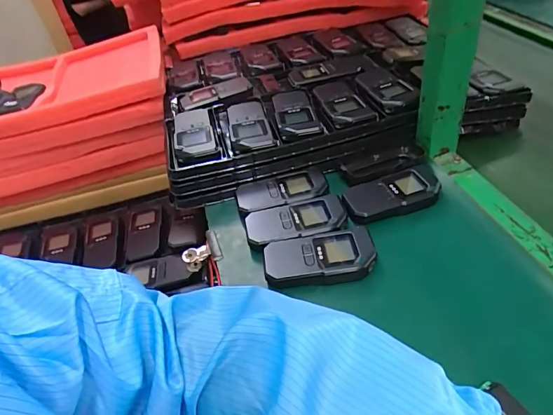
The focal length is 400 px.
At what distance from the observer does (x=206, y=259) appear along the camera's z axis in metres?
0.475

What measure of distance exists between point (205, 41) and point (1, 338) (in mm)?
703

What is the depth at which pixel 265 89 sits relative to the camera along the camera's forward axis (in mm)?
672

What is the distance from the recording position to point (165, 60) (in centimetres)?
84.6

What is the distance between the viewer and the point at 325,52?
0.694 m

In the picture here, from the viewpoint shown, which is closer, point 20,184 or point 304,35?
point 20,184

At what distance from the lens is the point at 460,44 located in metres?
0.441

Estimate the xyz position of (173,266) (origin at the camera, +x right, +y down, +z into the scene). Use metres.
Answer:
(-0.146, 0.084, 0.571)

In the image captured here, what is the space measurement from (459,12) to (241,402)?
0.427m

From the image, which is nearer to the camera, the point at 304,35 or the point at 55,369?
the point at 55,369

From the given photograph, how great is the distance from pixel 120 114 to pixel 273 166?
0.283 meters

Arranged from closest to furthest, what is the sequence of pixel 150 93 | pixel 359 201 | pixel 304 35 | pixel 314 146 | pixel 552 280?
1. pixel 552 280
2. pixel 359 201
3. pixel 314 146
4. pixel 150 93
5. pixel 304 35

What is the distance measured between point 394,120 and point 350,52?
198 mm

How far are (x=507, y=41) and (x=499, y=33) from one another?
0.019m

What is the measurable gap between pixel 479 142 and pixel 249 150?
1.045ft

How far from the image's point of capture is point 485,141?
56.3 centimetres

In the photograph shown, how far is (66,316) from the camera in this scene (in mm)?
249

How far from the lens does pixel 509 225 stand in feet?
1.441

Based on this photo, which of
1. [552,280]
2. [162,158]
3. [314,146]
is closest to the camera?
[552,280]

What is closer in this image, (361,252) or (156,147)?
(361,252)

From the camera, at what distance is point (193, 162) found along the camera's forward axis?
1.670ft

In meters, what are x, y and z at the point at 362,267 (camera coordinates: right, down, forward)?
(0.086, 0.060, 0.404)

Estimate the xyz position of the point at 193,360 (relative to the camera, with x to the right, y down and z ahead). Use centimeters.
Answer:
(-6.4, 11.8, 31.2)
